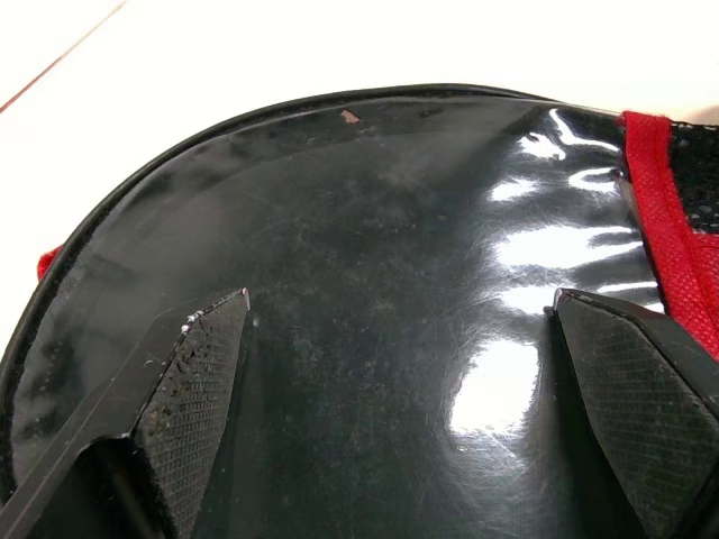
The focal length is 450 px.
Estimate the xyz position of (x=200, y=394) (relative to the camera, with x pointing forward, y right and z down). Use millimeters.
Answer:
(74, -27, 21)

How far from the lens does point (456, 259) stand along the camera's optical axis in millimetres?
112

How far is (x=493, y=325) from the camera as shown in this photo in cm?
10.2

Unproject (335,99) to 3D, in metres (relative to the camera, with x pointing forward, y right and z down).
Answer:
(0.148, -0.009, -0.058)

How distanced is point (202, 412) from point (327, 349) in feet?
0.114

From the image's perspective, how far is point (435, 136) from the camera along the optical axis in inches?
5.36

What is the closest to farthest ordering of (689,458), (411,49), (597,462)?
(689,458) → (597,462) → (411,49)

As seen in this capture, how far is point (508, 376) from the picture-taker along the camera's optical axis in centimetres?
9.5

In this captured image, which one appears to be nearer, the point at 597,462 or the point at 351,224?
the point at 597,462

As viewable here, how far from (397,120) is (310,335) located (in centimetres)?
7.7

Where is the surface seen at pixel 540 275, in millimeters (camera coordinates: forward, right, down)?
(107, 44, 1)

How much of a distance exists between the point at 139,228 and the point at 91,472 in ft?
0.291

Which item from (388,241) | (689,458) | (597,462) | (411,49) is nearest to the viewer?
(689,458)

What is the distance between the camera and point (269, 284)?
115 millimetres

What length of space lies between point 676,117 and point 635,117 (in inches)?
1.26

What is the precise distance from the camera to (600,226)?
11.3 cm

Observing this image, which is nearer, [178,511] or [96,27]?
[178,511]

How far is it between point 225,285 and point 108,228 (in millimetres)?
42

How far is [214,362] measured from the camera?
0.081 m

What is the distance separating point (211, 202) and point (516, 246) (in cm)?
8.7

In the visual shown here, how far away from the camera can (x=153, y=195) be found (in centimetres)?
13.3

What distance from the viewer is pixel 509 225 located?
11.5cm
